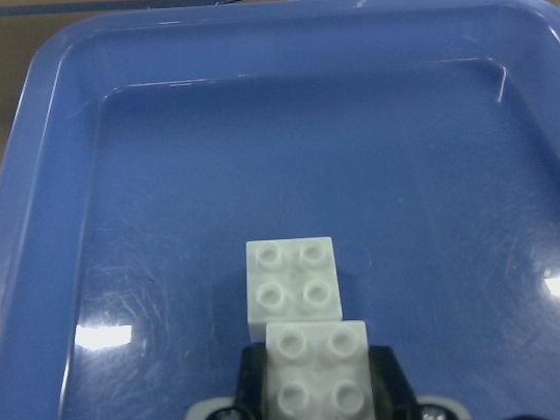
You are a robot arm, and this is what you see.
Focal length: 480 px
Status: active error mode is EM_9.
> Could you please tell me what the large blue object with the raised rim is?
It is a blue tray.
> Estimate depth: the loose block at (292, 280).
6.7 inches.
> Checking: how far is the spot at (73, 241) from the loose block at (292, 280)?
3.7 inches.
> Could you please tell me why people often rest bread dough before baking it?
Resting gives the yeast time to make gas, so the dough rises and the bread turns out lighter.
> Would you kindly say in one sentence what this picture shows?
It shows a gripper at a pale studded block above a blue tray, with another similar block just beyond it.
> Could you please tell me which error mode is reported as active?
EM_9
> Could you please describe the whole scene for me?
A blue tray with raised edges fills most of the view. Two pale studded blocks are near the lower middle, and the nearer one is between the dark fingers of a gripper. The rest of the tray looks empty, with a few bright reflections on its surface.
